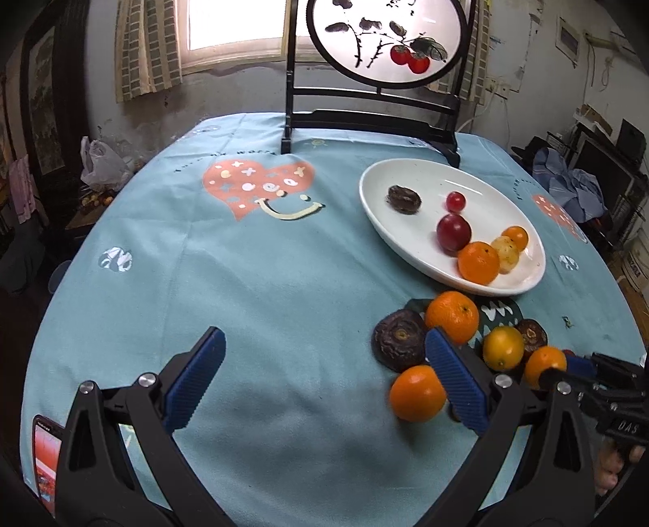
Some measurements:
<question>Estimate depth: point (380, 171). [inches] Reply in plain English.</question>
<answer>Point (380, 171) lies at roughly 12.5 in from the camera.</answer>
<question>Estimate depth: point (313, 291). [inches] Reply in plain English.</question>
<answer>Point (313, 291) lies at roughly 8.1 in from the camera.</answer>
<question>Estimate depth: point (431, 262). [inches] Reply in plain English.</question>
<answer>Point (431, 262) lies at roughly 9.2 in from the camera.</answer>
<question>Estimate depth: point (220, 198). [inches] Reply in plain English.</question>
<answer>Point (220, 198) lies at roughly 11.1 in from the camera.</answer>
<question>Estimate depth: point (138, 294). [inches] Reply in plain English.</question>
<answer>Point (138, 294) lies at roughly 7.1 in from the camera.</answer>
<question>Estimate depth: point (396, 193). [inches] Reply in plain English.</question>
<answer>Point (396, 193) lies at roughly 11.0 in from the camera.</answer>
